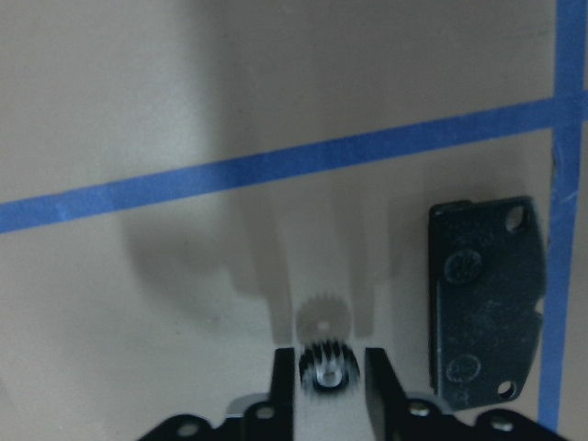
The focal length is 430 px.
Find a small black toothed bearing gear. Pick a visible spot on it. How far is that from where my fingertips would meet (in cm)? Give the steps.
Where the fingertips would meet: at (329, 375), depth: about 16.0 cm
Small black toothed bearing gear: at (329, 369), depth: about 15.9 cm
Ahead = object depth - fingertip depth = 15.9 - 16.0 = -0.1 cm
Right of the fingertips: about 0.0 cm
Down from the fingertips: about -0.2 cm
Total distance = sqrt(ahead^2 + right^2 + down^2) = sqrt((-0.1)^2 + 0.0^2 + (-0.2)^2) = 0.2 cm
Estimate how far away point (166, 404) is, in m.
0.174
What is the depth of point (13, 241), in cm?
14.3
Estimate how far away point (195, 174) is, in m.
0.140
